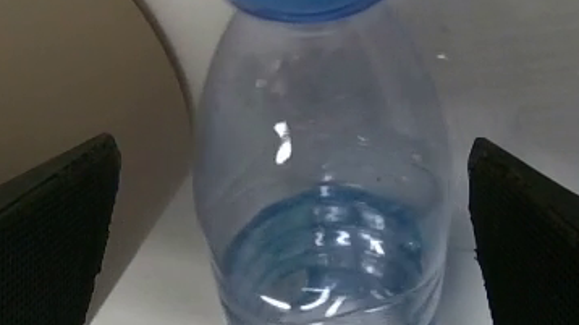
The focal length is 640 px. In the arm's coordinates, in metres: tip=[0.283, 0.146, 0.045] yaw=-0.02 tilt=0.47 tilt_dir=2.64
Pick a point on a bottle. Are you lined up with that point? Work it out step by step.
Bottle: at (324, 214)
Spot straight below the gripper: (326, 102)
Error right in the image ≈ 0.007 m
Error up in the image ≈ -0.026 m
Image right, in the arm's axes = (cos(yaw), sin(yaw)) = (cos(-0.02), sin(-0.02)) = (1.000, -0.020)
Image up, in the arm's axes = (-sin(yaw), cos(yaw)) = (0.020, 1.000)
Move = error right × image right + error up × image up = 0.007 × (1.000, -0.020) + (-0.026) × (0.020, 1.000) = (0.006, -0.026) m
Target = tip + move = (0.283, 0.146) + (0.006, -0.026) = (0.289, 0.120) m
Distance to move = √(0.006² + (-0.026)²) = 0.027 m
Lined up (within 0.02 m)? 0.027 ≥ 0.02, so no
